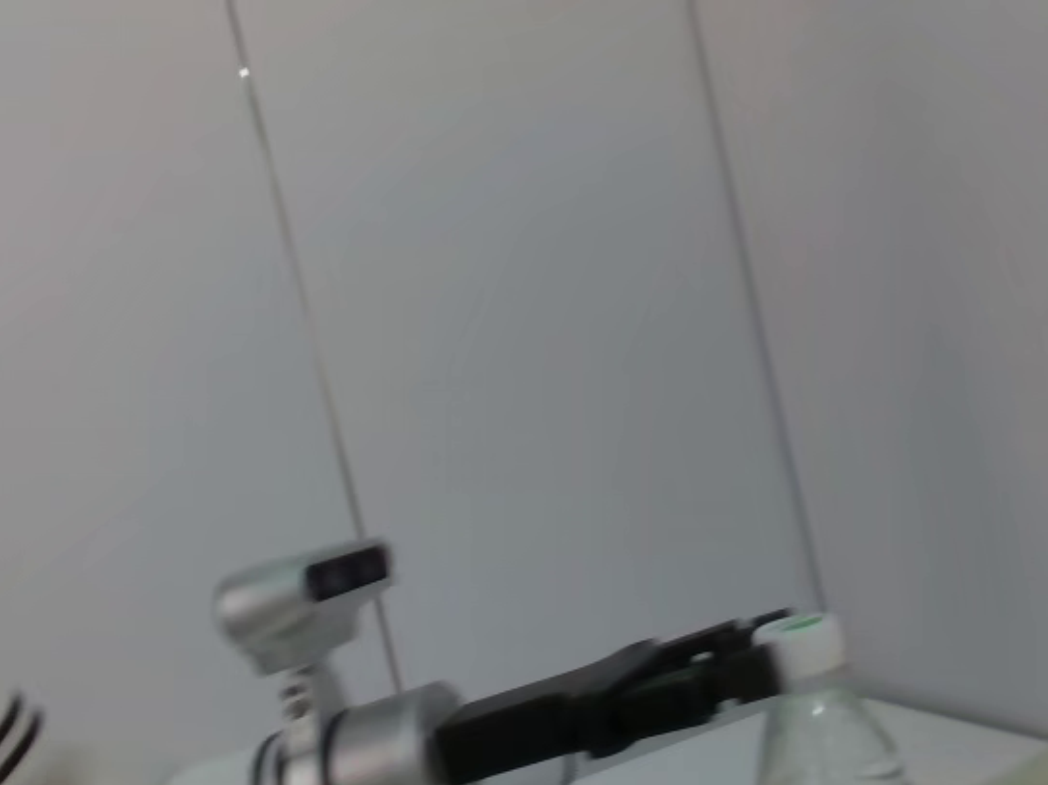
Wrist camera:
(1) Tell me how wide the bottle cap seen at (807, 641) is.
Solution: 2.7 cm
